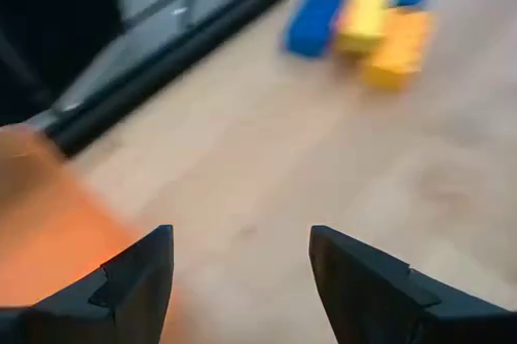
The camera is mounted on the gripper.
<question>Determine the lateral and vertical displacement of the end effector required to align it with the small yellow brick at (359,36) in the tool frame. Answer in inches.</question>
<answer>Go 3.5 in to the right and 3.0 in up.</answer>
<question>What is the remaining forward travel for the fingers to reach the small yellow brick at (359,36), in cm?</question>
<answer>14.8 cm in the pointing direction.</answer>
